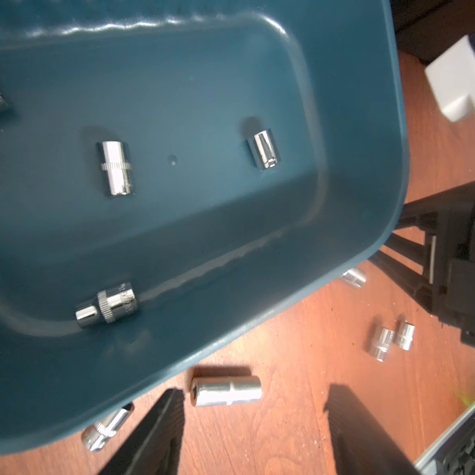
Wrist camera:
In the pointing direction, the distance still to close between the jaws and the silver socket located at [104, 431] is 25 millimeters.
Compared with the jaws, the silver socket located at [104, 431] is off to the left.
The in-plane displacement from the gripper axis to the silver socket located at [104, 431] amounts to 87 millimeters to the left and 67 millimeters down.
